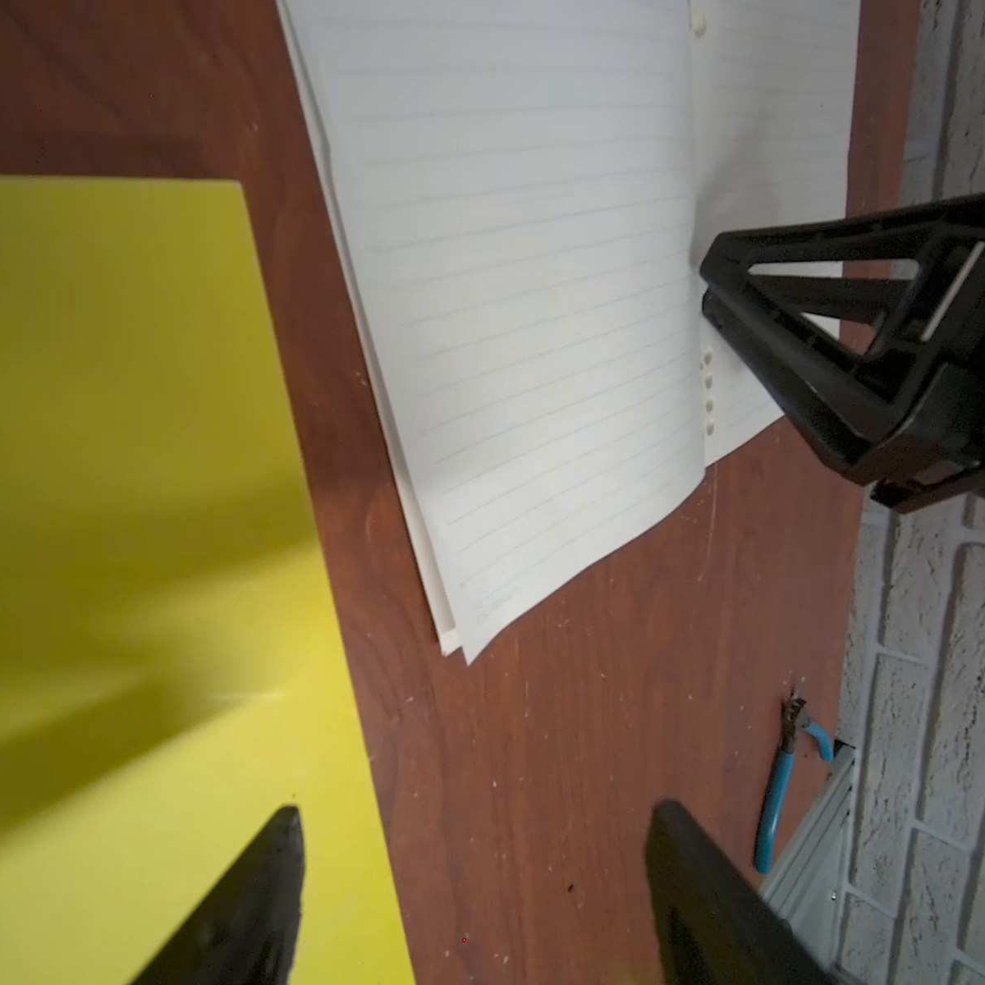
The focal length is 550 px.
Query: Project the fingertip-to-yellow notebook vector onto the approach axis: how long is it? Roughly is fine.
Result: 1 cm
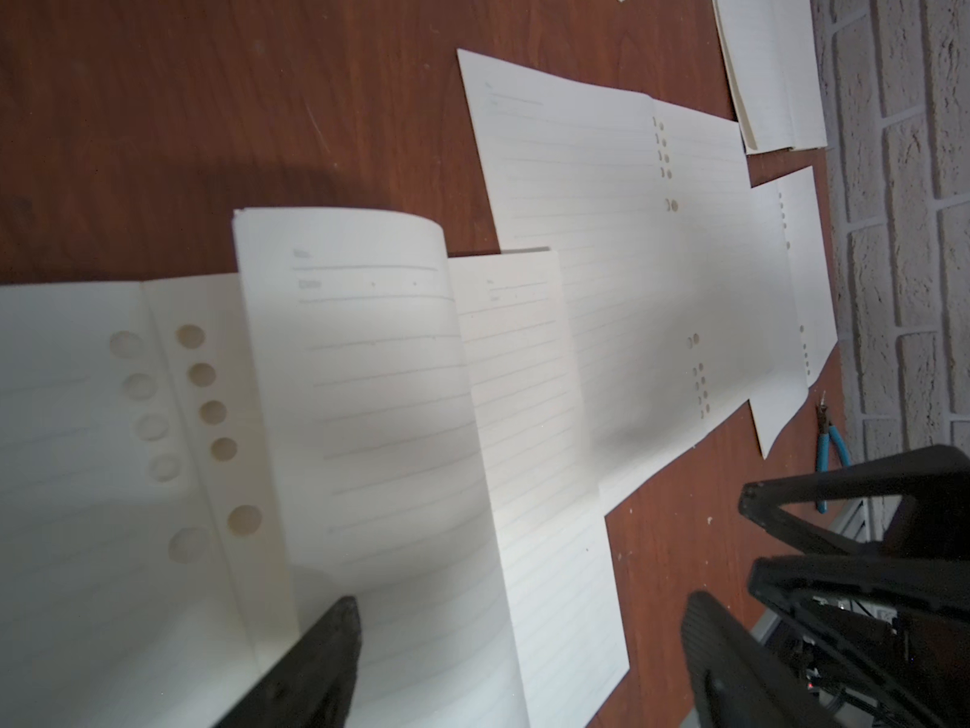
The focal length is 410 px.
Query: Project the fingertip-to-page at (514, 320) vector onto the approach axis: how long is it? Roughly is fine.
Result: 10 cm
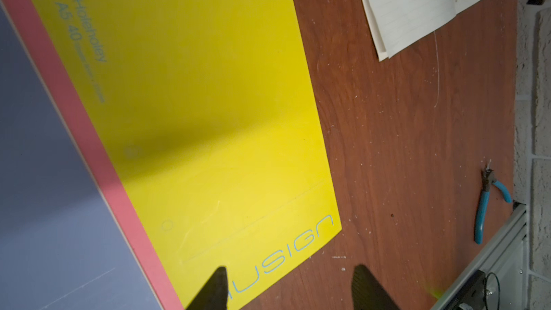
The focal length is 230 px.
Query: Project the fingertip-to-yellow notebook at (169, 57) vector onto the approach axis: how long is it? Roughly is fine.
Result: 8 cm
